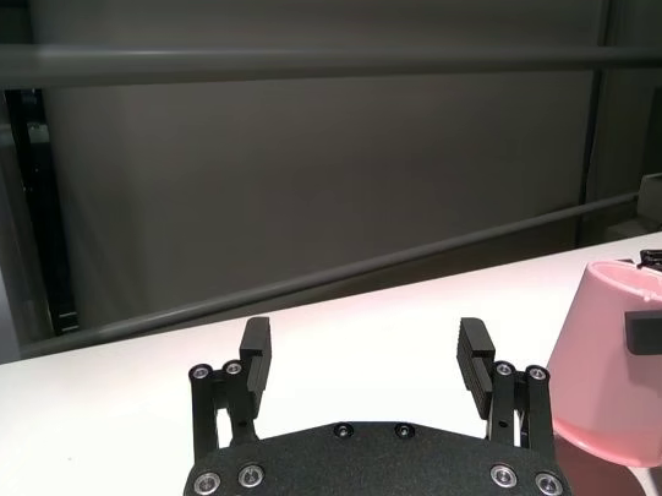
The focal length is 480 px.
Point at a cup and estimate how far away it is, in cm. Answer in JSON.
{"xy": [614, 397], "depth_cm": 22.7}
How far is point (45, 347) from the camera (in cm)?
59.1
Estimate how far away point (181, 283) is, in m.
0.881
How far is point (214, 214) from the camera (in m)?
0.880
